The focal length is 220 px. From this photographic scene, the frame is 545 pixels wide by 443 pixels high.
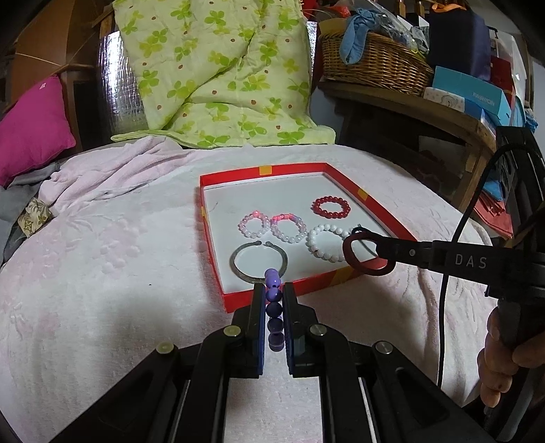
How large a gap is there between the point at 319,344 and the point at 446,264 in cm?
8.6

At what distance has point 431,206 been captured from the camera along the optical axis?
0.41 m

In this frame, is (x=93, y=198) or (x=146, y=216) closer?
(x=146, y=216)

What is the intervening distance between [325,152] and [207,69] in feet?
1.88

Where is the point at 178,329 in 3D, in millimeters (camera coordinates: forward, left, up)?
(177, 92, -105)

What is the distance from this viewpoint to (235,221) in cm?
30.7

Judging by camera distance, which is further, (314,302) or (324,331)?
(314,302)

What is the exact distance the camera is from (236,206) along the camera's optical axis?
1.114 ft

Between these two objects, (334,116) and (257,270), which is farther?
(334,116)

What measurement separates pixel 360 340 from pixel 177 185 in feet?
1.39

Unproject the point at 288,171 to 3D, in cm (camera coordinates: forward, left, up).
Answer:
(43.1, -3.2, 10.2)

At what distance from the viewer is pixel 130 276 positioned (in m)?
0.22

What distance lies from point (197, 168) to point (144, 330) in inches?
16.18

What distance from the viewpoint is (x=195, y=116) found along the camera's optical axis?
730mm

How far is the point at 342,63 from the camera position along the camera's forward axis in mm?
618

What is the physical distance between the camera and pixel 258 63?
0.75 m

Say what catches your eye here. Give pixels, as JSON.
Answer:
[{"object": "purple bead bracelet", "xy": [273, 309]}]

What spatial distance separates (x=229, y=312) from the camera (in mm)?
194
